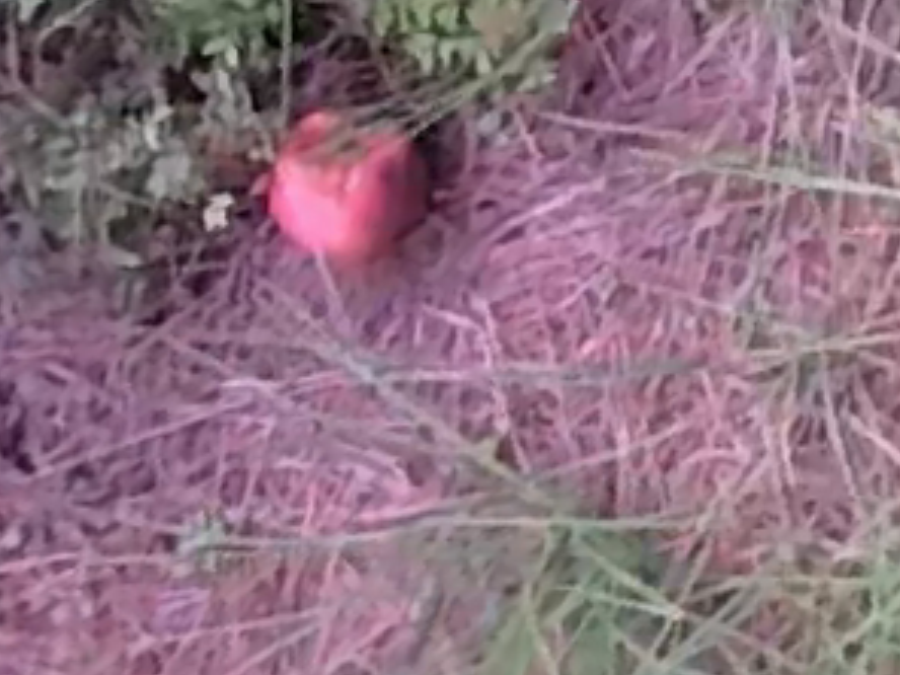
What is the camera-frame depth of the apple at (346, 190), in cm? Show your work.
Edge pixels: (266, 190), (427, 190)
Real span across the line of sight ≈ 9.0 cm
Span in the image = 427 − 266 = 161 px
Focal length ≈ 1830 px
Depth = focal length × real span / span in the image = 1830 × 9.0 / 161 = 102.3 cm
